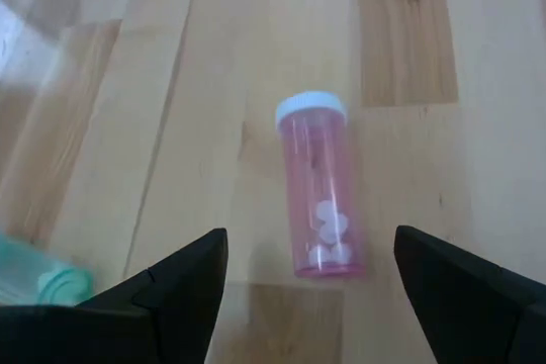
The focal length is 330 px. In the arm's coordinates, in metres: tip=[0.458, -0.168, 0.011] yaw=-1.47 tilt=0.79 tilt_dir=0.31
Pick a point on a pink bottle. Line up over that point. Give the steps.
Pink bottle: at (330, 251)
Going straight down, the gripper lands at: (314, 250)
Offset right in the image ≈ 0.006 m
Offset up in the image ≈ -0.002 m
Image right, in the arm's axes = (cos(yaw), sin(yaw)) = (cos(-1.47), sin(-1.47)) = (0.101, -0.995)
Image up, in the arm's axes = (-sin(yaw), cos(yaw)) = (0.995, 0.101)
Move = offset right × image right + offset up × image up = 0.006 × (0.101, -0.995) + (-0.002) × (0.995, 0.101) = (-0.001, -0.006) m
New position = tip + move = (0.458, -0.168) + (-0.001, -0.006) = (0.457, -0.174) m
Distance to move = √((-0.001)² + (-0.006)²) = 0.006 m
Lined up already (within 0.02 m)? 0.006 < 0.02, so yes
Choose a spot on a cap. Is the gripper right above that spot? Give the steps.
Cap: at (311, 99)
Going straight down, the gripper lands at: (314, 250)
Offset right in the image ≈ 0.003 m
Offset up in the image ≈ 0.053 m
Image right, in the arm's axes = (cos(yaw), sin(yaw)) = (cos(-1.47), sin(-1.47)) = (0.101, -0.995)
Image up, in the arm's axes = (-sin(yaw), cos(yaw)) = (0.995, 0.101)
Move = offset right × image right + offset up × image up = 0.003 × (0.101, -0.995) + 0.053 × (0.995, 0.101) = (0.053, 0.002) m
New position = tip + move = (0.458, -0.168) + (0.053, 0.002) = (0.511, -0.166) m
Distance to move = √(0.053² + 0.002²) = 0.053 m
Lined up (within 0.02 m)? 0.053 ≥ 0.02, so no
